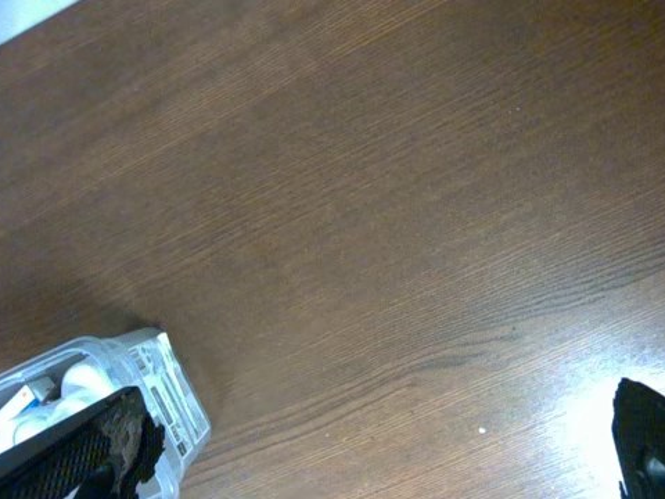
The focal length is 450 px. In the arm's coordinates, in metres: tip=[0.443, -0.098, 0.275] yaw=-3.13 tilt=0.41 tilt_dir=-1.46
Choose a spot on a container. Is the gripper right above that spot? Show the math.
Container: pixel (132, 359)
Spot straight below the gripper: (380, 283)
Offset right in the picture ≈ -0.178 m
Offset up in the picture ≈ -0.051 m
Picture right, in the arm's axes = (cos(yaw), sin(yaw)) = (cos(-3.13), sin(-3.13)) = (-1.000, -0.012)
Picture up, in the arm's axes = (-sin(yaw), cos(yaw)) = (0.012, -1.000)
Move = offset right · picture right + offset up · picture up = -0.178 · (-1.000, -0.012) + (-0.051) · (0.012, -1.000) = (0.177, 0.053) m
Target = tip + move = (0.443, -0.098) + (0.177, 0.053) = (0.620, -0.045) m
Distance to move = √(0.177² + 0.053²) = 0.185 m
Lined up (within 0.02 m)? 0.185 ≥ 0.02, so no
